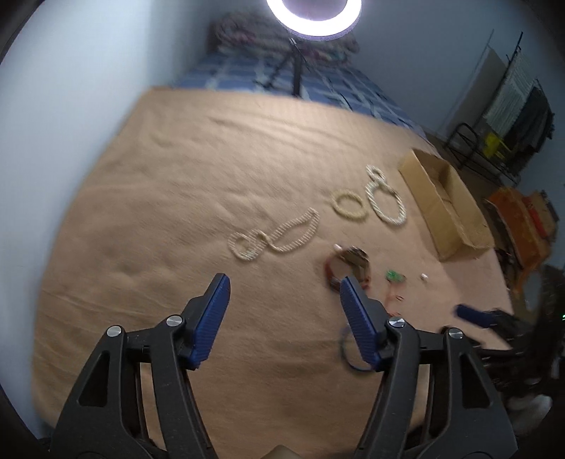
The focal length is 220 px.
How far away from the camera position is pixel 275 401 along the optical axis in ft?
0.56

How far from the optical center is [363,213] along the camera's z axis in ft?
1.10

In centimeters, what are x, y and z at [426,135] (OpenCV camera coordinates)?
(140.0, -85.6, 167.6)

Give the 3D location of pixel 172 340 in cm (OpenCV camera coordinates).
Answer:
(-3.9, 4.2, 6.2)

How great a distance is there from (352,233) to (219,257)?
191 mm

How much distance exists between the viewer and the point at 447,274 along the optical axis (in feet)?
1.01

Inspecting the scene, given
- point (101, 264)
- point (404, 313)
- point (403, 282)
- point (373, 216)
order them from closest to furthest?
point (101, 264) → point (404, 313) → point (403, 282) → point (373, 216)

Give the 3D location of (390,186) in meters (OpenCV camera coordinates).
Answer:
(0.223, -0.076, 0.409)

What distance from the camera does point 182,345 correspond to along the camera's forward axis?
0.214 feet

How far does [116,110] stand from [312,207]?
18.03 inches

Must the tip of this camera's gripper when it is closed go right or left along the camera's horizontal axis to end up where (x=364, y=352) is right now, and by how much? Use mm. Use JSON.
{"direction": "right", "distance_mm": 33}

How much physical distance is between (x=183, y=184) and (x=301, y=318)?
24.6 centimetres

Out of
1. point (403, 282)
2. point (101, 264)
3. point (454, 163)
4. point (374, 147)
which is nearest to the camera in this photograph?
point (101, 264)

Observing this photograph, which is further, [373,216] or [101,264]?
[373,216]

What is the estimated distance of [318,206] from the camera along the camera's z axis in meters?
0.33

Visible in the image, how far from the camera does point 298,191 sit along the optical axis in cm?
34.0

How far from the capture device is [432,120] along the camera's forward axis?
65.20 inches

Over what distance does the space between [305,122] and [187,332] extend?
50.3 centimetres

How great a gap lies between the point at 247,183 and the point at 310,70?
0.90 metres

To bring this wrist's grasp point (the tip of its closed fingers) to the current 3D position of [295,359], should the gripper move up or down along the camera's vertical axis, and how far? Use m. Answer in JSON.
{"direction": "down", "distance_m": 0.113}

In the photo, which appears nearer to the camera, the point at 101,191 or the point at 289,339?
the point at 289,339

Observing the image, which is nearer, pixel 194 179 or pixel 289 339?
pixel 289 339

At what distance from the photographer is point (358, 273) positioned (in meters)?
0.27

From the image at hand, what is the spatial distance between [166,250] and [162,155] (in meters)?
0.18

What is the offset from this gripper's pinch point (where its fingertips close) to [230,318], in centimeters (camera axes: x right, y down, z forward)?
(-5.6, 6.8, 8.4)

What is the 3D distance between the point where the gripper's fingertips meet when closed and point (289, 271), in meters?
0.13

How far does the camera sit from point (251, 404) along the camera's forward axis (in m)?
0.16
